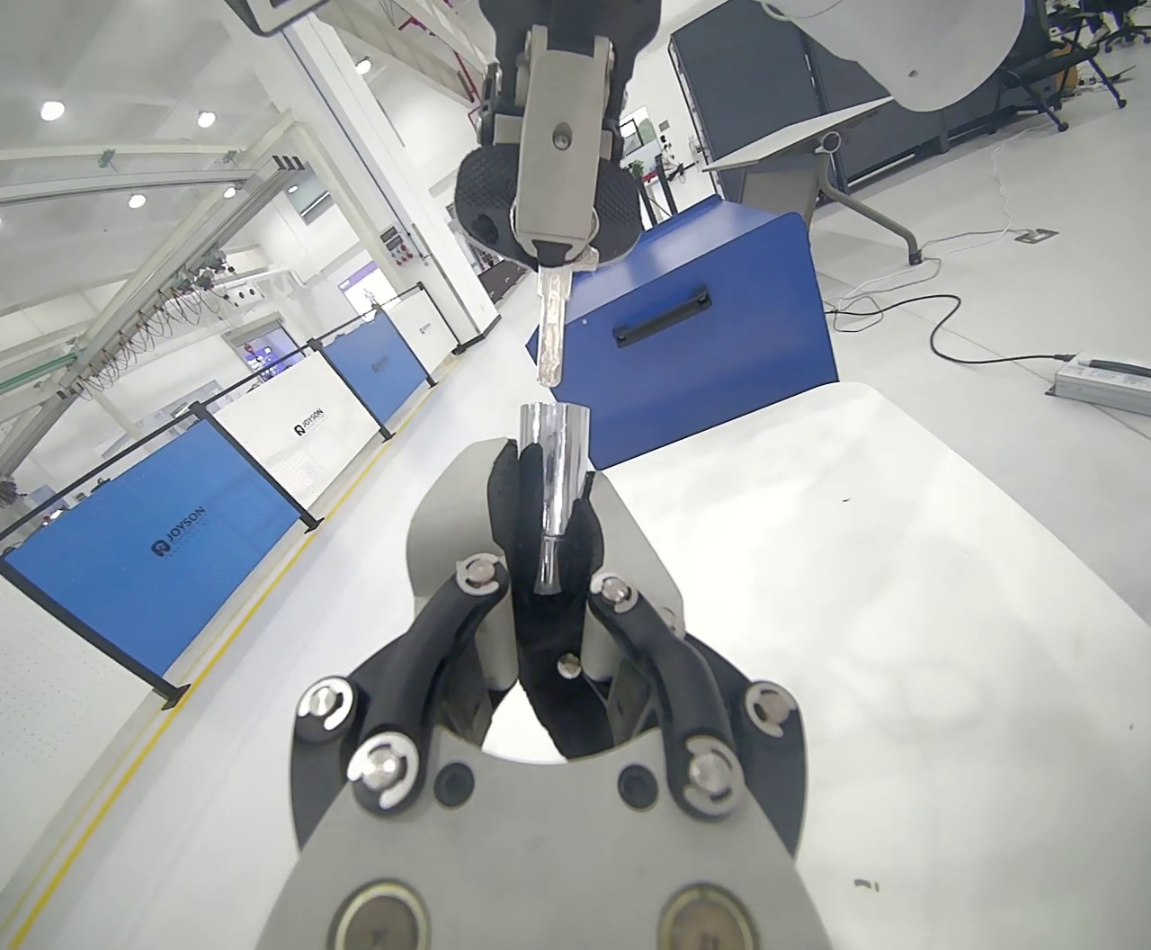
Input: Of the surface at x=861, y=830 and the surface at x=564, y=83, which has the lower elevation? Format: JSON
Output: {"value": "surface at x=861, y=830"}
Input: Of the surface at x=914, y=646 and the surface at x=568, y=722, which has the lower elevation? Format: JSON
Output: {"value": "surface at x=914, y=646"}
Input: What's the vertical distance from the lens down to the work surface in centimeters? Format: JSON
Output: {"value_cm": 33.4}
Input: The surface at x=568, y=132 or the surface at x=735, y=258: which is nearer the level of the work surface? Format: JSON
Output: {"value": "surface at x=735, y=258"}
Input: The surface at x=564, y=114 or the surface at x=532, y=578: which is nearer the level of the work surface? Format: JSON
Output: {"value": "surface at x=532, y=578"}
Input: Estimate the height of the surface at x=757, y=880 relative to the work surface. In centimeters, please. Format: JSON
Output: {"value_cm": 26.4}
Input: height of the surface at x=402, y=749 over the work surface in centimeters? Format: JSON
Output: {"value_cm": 29.0}
